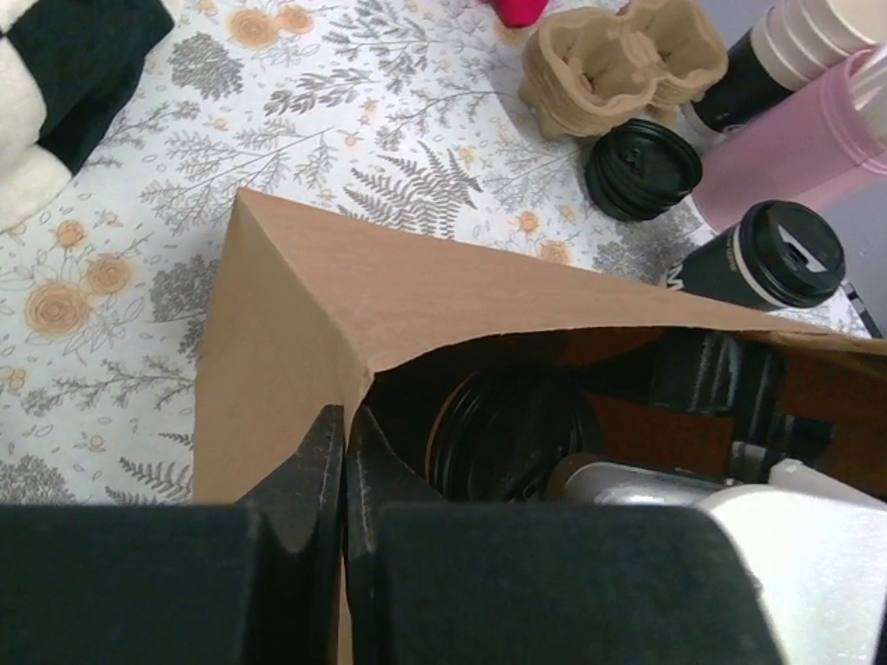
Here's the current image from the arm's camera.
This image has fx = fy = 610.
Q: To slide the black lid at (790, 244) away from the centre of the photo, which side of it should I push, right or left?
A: Left.
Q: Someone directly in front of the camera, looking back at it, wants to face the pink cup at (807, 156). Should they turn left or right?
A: Left.
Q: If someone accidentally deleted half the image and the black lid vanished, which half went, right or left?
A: Right.
